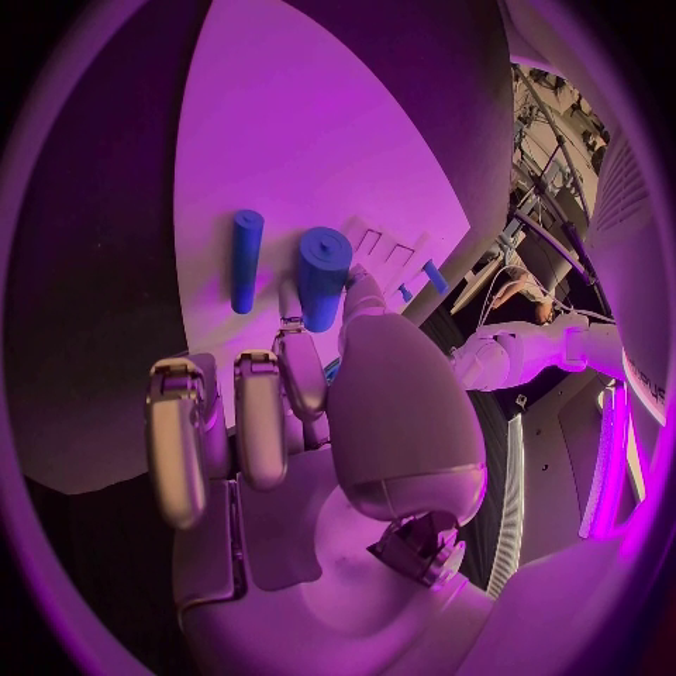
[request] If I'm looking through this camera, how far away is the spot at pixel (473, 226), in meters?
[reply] approx. 0.287 m
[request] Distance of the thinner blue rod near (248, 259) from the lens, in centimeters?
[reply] approx. 8.3 cm
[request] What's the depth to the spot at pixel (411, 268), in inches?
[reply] approx. 9.3 in
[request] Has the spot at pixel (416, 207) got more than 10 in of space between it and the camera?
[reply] no
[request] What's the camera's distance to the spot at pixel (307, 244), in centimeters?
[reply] approx. 10.5 cm
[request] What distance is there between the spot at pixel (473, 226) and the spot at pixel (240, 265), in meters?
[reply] approx. 0.407 m
